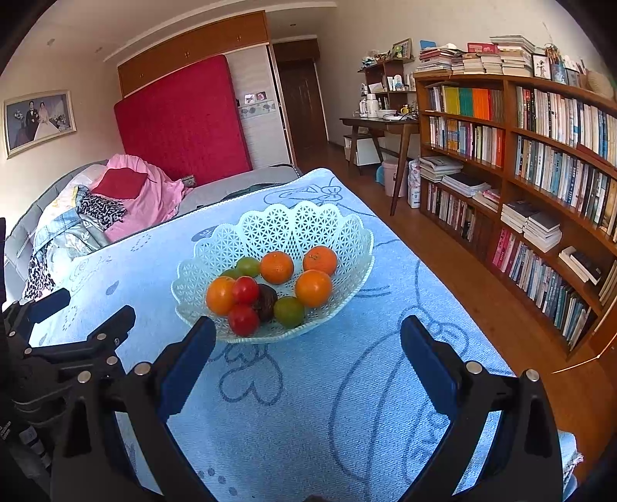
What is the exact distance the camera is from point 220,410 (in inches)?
6.45

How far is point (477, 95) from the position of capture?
85.6 cm

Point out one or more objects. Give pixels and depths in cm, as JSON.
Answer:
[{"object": "pale lattice basket", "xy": [308, 228], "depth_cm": 31.6}]

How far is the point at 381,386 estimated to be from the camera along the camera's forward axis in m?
0.160

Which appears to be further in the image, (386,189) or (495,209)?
(386,189)

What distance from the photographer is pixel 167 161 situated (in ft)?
8.651

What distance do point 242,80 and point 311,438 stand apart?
3594mm

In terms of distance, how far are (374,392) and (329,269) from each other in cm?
13.4

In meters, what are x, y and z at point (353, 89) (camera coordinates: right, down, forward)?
(0.706, -2.445, 2.872)

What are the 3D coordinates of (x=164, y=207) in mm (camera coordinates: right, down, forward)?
(-1122, -360, 1621)

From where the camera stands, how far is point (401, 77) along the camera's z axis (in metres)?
1.537

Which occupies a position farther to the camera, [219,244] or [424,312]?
[219,244]

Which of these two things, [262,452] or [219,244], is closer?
[262,452]

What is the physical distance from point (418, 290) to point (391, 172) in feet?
6.754

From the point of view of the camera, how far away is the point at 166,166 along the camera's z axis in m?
2.667

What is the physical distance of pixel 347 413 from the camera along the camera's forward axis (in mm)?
146

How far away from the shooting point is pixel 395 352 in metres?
0.183

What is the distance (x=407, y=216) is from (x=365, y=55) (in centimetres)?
216.7
